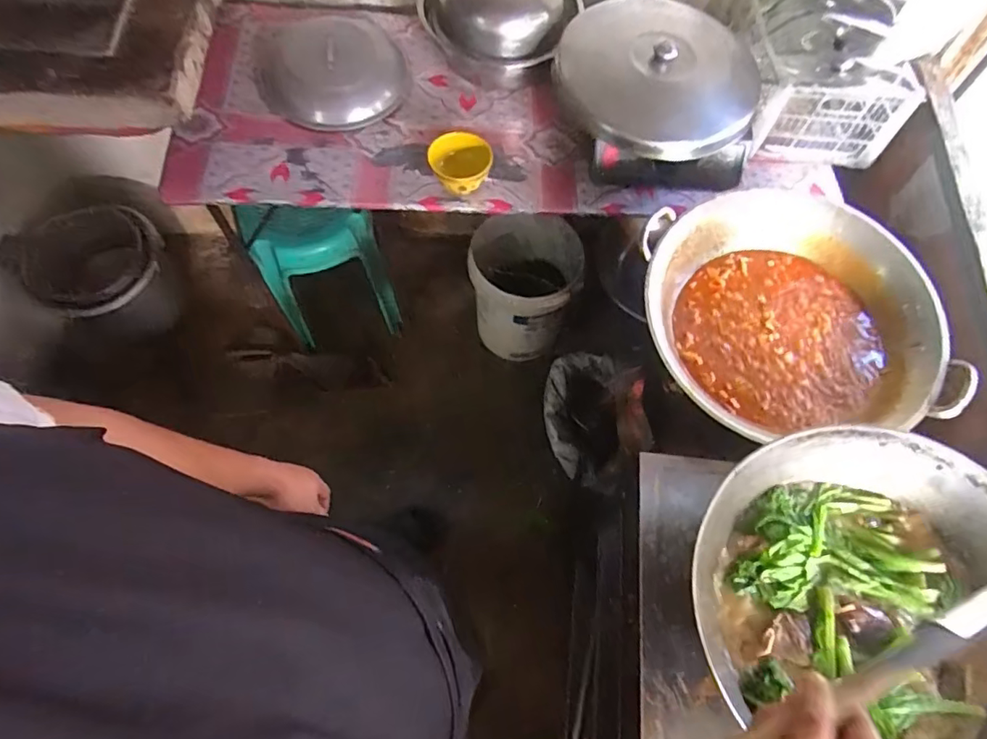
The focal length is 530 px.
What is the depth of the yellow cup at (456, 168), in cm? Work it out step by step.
Opposite edges: (427, 159), (493, 159)
True size ≈ 12.4 cm
Size in the image = 493 − 427 = 66 px
Depth = focal length × true size / size in the image = 530 × 12.4 / 66 = 99.6 cm
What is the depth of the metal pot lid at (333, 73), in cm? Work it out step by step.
Opposite edges: (258, 74), (409, 74)
True size ≈ 29.9 cm
Size in the image = 409 − 258 = 151 px
Depth = focal length × true size / size in the image = 530 × 29.9 / 151 = 104.9 cm
